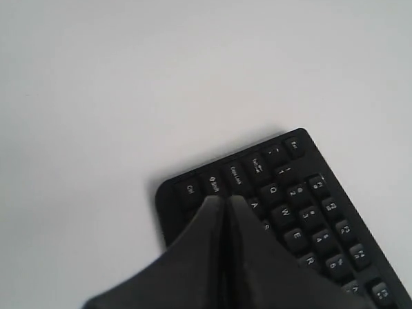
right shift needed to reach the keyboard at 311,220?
Yep
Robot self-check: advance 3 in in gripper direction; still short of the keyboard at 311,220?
Yep
